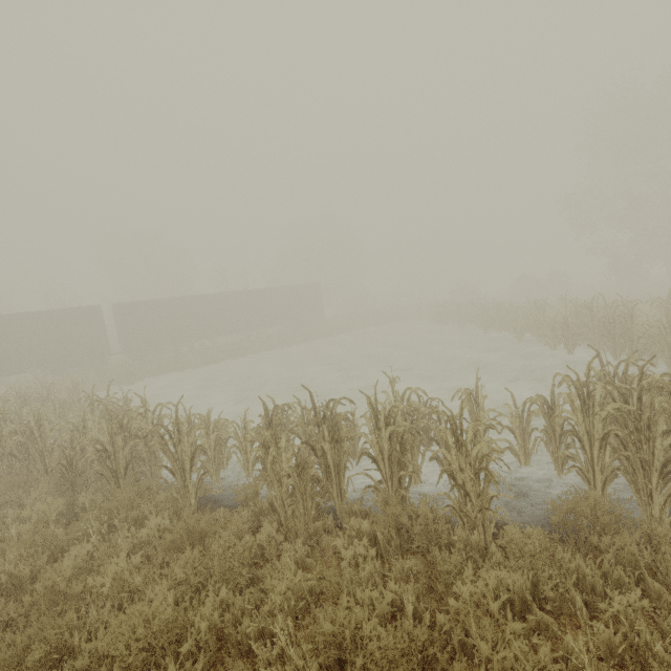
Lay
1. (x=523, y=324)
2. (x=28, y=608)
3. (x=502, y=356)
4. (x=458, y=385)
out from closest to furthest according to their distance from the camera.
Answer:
1. (x=28, y=608)
2. (x=458, y=385)
3. (x=502, y=356)
4. (x=523, y=324)

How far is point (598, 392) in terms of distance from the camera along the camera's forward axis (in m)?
4.38

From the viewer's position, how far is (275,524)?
15.2 ft

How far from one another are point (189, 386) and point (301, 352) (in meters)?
9.34

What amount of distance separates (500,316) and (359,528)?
18.1 metres

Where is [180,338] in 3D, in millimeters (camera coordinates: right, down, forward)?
(-12503, 212, 27125)

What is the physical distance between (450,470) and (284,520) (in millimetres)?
2573

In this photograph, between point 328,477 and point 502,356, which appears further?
point 502,356

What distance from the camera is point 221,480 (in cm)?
704

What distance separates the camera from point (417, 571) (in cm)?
390

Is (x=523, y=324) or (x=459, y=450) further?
(x=523, y=324)

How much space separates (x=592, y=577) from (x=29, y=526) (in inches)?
304

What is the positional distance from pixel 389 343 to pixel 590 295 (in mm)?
18340

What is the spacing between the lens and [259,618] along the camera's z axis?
3256mm

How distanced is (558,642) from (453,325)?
82.1ft

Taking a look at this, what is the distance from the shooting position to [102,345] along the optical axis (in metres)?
23.9

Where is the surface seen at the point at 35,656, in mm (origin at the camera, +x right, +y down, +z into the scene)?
(-2497, 2671, 2789)

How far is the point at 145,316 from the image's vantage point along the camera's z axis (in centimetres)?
2558

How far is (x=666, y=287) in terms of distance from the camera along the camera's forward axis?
25.8 metres

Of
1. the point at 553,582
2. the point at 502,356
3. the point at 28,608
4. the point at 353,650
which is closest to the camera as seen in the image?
the point at 353,650

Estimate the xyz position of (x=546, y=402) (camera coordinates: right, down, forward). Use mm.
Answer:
(3330, 1050, 5289)

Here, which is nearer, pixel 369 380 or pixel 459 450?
pixel 459 450
